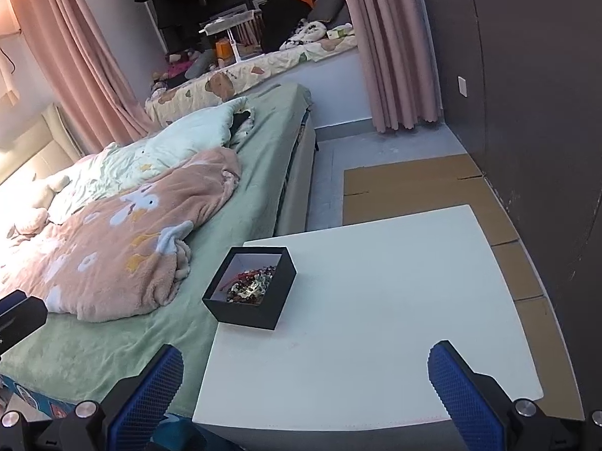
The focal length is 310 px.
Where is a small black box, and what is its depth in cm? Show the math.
Pixel: (241, 258)
Edges: (234, 324), (264, 247)
Span in the image = sqrt((264 - 234)^2 + (324 - 247)^2) = 83 px
Actual span ≈ 13.5 cm
Distance from the camera = focal length * actual span / span in the image = 310 * 13.5 / 83 = 50.4 cm
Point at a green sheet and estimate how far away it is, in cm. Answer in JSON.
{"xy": [70, 359], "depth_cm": 52.6}
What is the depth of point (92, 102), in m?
1.71
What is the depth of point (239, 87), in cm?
174.2
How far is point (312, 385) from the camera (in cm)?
37.1
